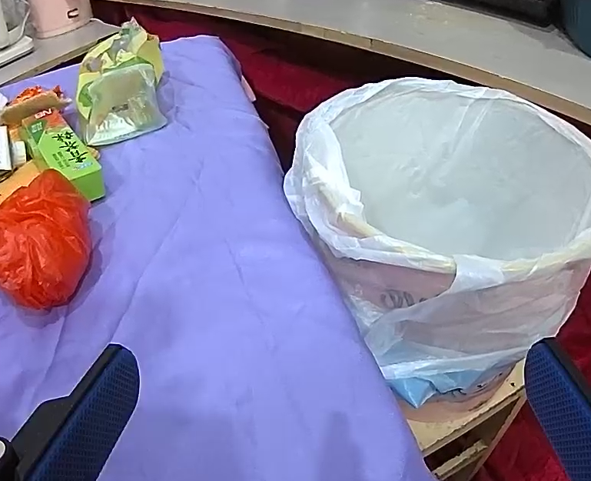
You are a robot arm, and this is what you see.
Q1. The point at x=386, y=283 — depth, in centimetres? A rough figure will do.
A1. Somewhere near 30 centimetres.

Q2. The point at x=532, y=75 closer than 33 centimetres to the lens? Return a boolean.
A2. false

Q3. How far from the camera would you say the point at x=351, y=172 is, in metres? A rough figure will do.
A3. The camera is 0.44 metres from the point at x=351, y=172.

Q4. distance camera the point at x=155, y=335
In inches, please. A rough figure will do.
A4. Close to 11 inches.

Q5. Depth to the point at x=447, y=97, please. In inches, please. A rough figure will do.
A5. 17 inches or so.

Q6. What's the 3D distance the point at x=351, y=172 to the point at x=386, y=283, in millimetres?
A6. approx 170 millimetres

